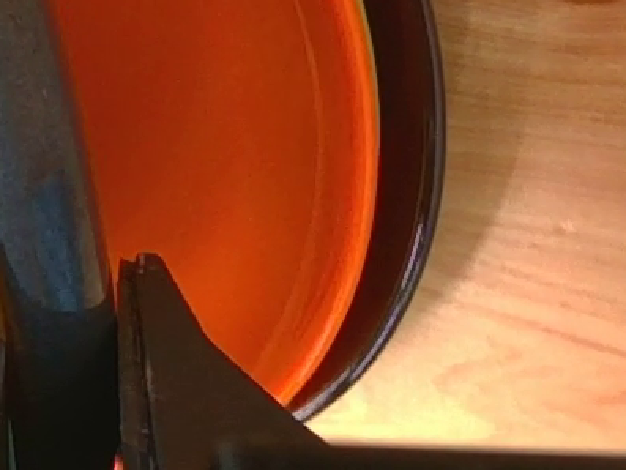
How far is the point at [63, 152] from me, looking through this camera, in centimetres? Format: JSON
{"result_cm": 9.7}
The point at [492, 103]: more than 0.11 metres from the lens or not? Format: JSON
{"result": true}
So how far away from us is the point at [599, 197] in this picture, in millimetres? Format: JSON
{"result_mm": 177}
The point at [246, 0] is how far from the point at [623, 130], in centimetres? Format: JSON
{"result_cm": 6.2}
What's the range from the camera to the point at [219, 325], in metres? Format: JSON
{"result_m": 0.174}
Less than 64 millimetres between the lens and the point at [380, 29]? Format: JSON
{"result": false}
